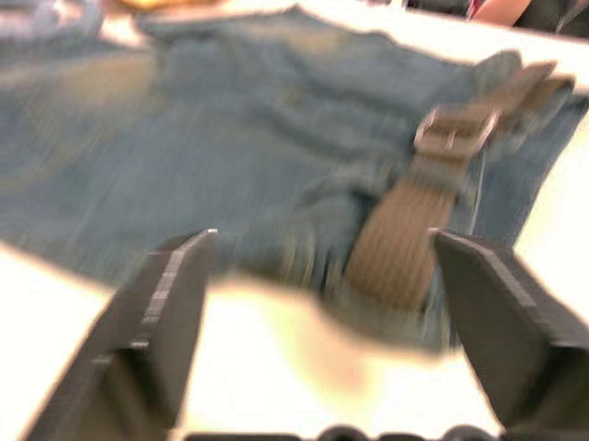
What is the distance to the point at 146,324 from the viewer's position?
0.06 metres

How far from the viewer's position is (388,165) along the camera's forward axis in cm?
22.5

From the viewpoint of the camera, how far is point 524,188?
0.23 meters

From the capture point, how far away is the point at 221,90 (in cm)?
29.8

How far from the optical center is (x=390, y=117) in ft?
0.93

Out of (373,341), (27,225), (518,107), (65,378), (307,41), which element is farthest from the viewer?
(307,41)

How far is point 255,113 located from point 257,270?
0.514 ft

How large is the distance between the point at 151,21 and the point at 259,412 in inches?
18.92

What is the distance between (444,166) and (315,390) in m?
0.15

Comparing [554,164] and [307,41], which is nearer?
[554,164]

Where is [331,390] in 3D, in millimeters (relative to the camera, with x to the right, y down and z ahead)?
(13, 59, 127)

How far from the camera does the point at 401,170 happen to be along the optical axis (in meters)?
0.22

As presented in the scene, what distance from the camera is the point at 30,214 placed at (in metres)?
0.19

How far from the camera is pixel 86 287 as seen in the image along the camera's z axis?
16.0 centimetres

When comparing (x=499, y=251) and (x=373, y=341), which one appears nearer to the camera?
(x=499, y=251)

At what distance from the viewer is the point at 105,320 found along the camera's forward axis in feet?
0.21

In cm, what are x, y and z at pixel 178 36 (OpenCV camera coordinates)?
(-12.7, -20.3, 39.2)

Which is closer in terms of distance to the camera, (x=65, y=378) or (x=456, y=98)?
(x=65, y=378)

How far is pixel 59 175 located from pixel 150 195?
5.6 cm

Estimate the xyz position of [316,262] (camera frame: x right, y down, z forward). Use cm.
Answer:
(1.0, 1.8, 16.1)

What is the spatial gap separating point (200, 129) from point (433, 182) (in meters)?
0.16

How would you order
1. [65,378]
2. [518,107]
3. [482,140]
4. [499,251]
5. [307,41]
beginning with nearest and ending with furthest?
[65,378]
[499,251]
[482,140]
[518,107]
[307,41]

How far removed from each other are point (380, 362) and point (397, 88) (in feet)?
0.91
